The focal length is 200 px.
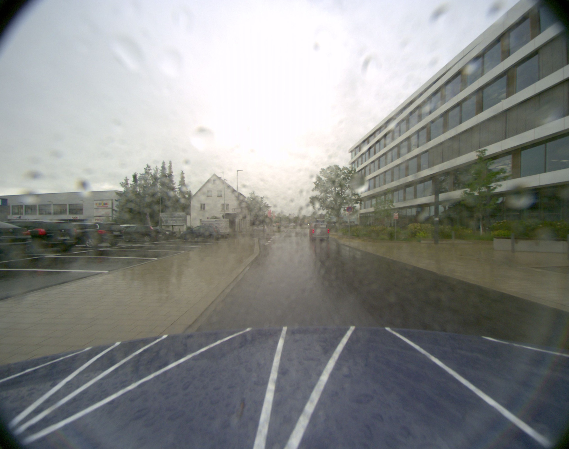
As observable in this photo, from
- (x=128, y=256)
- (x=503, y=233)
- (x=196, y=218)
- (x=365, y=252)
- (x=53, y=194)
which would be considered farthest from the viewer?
(x=53, y=194)

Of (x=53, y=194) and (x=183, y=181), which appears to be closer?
(x=183, y=181)

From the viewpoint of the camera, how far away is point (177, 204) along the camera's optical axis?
42524 mm

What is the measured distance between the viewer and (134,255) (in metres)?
10.0

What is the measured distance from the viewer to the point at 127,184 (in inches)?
1815

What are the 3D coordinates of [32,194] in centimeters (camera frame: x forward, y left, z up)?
(6066, 7677, 980)

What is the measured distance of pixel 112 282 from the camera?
19.0 ft

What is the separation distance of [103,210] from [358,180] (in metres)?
64.0

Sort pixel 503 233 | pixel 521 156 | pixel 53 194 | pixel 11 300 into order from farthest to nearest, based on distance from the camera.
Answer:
pixel 53 194
pixel 521 156
pixel 503 233
pixel 11 300

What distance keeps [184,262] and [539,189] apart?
3202cm

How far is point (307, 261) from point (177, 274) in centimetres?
538

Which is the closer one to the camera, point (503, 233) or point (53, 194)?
point (503, 233)

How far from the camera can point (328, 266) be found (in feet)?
26.5

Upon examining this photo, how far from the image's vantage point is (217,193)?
40438 millimetres

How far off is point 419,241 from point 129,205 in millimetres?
52439

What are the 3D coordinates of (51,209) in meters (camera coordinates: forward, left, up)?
(59.08, 69.33, 4.99)

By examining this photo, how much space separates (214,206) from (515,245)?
40264 millimetres

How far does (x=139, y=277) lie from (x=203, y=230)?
519 inches

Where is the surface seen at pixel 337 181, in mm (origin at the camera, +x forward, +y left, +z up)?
(39370, -10254, 8868)

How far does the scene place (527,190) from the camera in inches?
802

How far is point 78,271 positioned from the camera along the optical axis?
675 cm

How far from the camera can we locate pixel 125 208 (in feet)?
141

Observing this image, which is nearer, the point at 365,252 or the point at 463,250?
the point at 365,252
